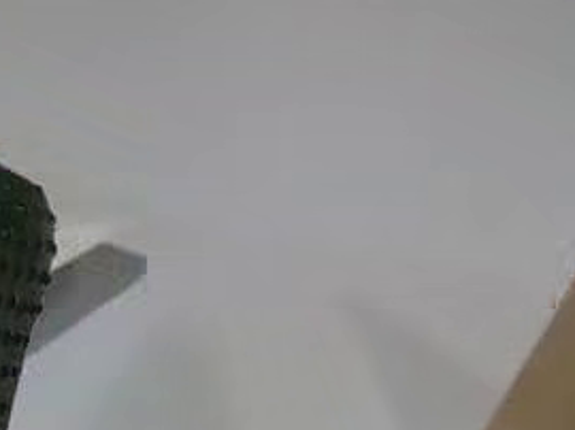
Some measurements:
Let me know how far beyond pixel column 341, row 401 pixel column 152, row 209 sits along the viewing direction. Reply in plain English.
The difference in camera distance, pixel column 152, row 209 minus pixel column 341, row 401, is 6.3 centimeters.
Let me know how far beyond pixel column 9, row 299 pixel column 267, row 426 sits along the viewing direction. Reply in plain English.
The difference in camera distance, pixel column 267, row 426 minus pixel column 9, row 299, is 9.8 centimeters.
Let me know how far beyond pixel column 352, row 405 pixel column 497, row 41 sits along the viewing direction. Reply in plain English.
The difference in camera distance, pixel column 497, row 41 minus pixel column 352, row 405, is 16.4 centimeters.
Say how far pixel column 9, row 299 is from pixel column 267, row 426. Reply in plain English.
The actual distance between pixel column 9, row 299 and pixel column 267, row 426 is close to 10.7 centimeters.
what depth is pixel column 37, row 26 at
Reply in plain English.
Along the camera's viewing axis, pixel column 37, row 26 is 38.0 centimeters out.
